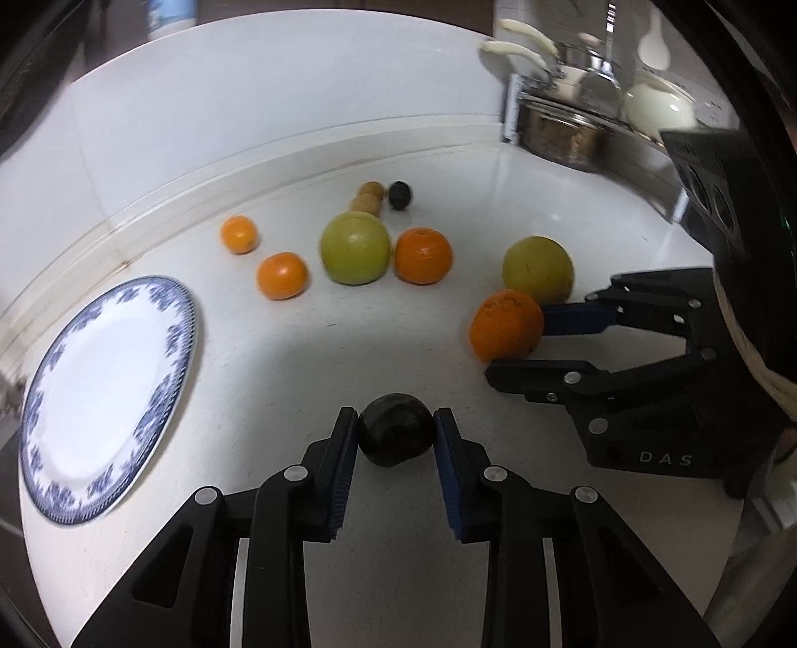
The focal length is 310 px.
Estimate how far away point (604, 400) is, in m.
0.089
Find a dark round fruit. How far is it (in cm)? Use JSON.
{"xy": [396, 436], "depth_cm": 10.7}
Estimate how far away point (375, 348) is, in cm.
16.9
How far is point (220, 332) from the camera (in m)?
0.177
